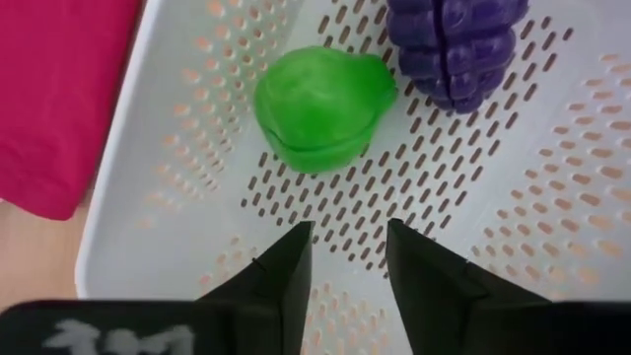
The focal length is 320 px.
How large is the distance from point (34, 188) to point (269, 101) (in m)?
0.153

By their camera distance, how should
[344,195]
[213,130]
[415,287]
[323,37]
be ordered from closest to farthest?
[415,287]
[213,130]
[323,37]
[344,195]

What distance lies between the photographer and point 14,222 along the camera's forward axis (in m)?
0.208

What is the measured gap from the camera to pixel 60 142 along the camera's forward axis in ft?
0.565

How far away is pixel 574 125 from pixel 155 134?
0.161m

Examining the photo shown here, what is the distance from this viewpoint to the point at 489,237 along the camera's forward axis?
152 millimetres

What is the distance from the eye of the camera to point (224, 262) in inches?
5.86

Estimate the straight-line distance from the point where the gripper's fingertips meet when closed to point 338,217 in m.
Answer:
0.068

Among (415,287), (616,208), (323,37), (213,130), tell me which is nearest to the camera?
(415,287)

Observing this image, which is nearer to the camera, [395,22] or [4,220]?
[395,22]

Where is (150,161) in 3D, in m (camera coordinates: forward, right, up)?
(0.097, -0.051, 0.005)

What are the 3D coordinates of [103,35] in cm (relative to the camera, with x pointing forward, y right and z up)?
(15.5, -10.5, 7.0)

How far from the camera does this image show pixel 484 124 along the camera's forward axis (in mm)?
154

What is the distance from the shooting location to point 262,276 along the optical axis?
66mm

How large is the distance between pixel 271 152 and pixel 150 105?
0.287 feet

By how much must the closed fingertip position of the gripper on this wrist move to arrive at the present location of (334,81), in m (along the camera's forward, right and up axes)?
(0.005, -0.004, 0.053)

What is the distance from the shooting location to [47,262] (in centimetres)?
21.5

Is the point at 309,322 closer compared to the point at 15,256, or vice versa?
the point at 309,322

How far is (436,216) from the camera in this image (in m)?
0.170

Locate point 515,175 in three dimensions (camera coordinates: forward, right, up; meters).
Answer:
(0.154, 0.097, 0.002)

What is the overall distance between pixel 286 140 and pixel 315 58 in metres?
0.032

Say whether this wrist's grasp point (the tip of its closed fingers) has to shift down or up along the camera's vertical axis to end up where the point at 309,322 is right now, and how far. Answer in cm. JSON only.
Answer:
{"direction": "down", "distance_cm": 4.7}

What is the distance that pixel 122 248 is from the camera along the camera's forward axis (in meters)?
0.103

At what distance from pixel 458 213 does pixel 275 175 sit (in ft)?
0.328

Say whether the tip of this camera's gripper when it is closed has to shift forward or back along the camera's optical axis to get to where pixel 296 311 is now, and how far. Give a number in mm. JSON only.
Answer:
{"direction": "back", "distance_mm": 36}

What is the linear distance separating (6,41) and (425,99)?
21.5cm

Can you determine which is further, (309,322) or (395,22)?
(309,322)
